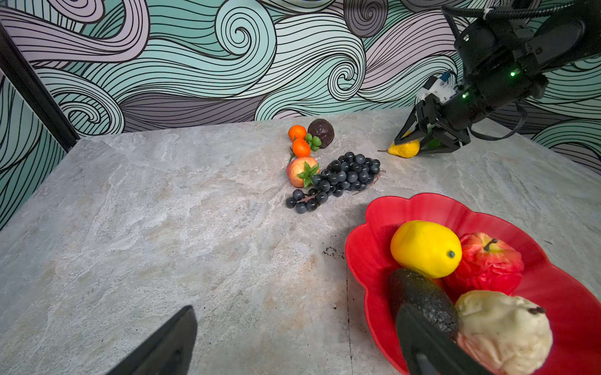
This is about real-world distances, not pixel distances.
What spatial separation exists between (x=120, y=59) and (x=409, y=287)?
0.670m

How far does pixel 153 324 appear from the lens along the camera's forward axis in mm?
236

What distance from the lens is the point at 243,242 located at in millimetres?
314

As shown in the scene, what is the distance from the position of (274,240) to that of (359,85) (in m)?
0.542

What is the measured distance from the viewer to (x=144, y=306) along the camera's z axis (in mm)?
249

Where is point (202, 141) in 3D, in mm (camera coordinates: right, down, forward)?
(-224, -116, 506)

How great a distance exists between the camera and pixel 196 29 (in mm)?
466

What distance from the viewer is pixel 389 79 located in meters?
0.653

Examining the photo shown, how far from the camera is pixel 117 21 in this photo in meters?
0.426

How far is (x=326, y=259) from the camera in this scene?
0.298 m

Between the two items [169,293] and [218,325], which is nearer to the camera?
[218,325]

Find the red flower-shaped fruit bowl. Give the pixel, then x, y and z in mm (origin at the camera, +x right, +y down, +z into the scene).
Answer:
[374, 260], at (104, 84, 280)

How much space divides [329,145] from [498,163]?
382mm

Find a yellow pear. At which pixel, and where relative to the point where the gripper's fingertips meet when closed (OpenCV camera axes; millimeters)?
(404, 149), offset (237, -140, 364)

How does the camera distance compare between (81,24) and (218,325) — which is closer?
(218,325)

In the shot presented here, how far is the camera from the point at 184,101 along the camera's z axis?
54.3 centimetres

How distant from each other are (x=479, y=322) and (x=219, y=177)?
41.6 centimetres

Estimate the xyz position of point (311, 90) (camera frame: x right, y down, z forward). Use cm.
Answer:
(4.6, -27.8, 61.3)

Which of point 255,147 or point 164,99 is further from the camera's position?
point 164,99
